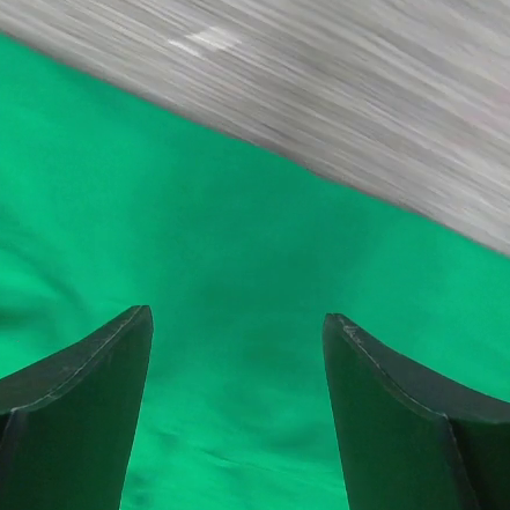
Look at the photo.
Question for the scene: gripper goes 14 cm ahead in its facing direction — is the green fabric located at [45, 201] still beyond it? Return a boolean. false
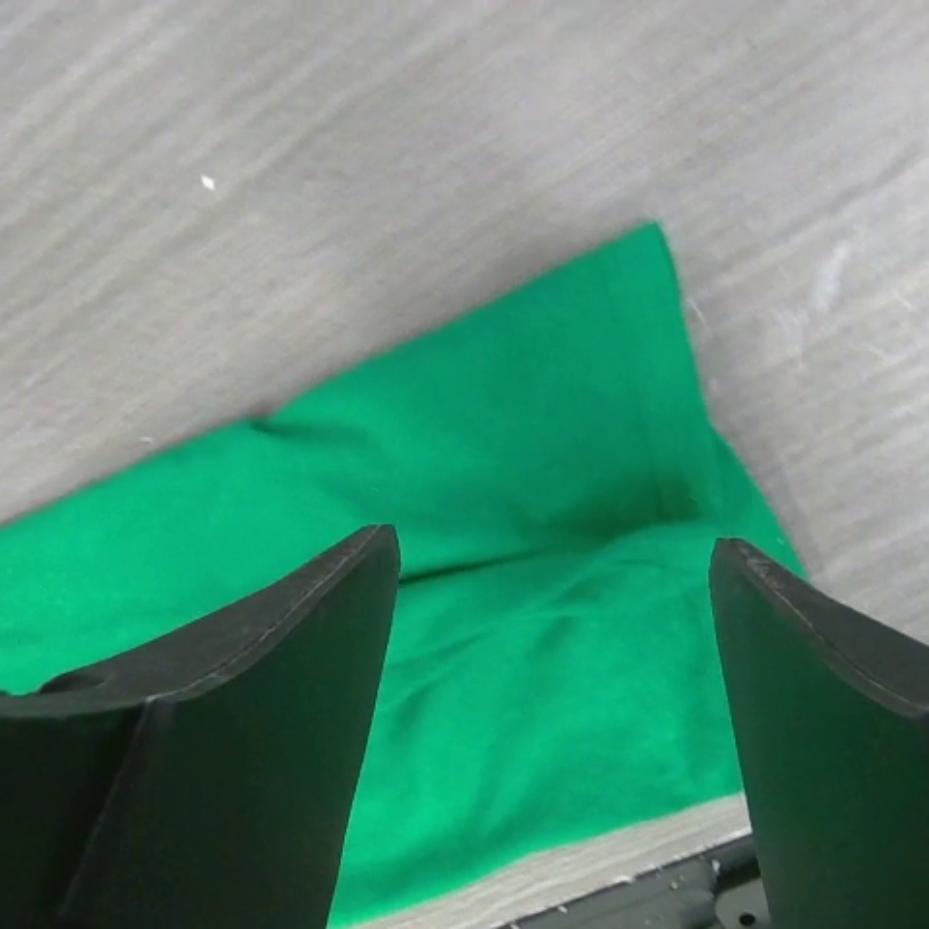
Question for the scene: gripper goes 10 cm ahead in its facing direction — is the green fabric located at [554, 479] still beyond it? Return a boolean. false
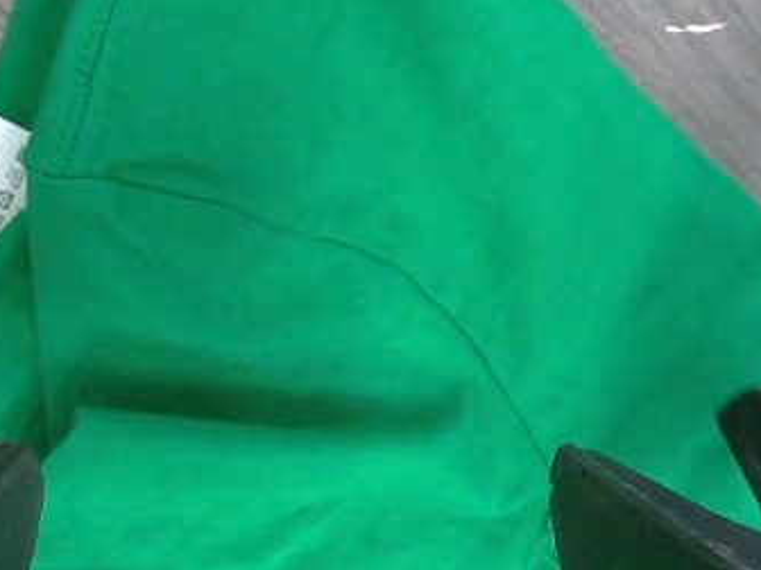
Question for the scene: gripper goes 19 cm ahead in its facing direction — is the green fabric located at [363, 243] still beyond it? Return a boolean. false
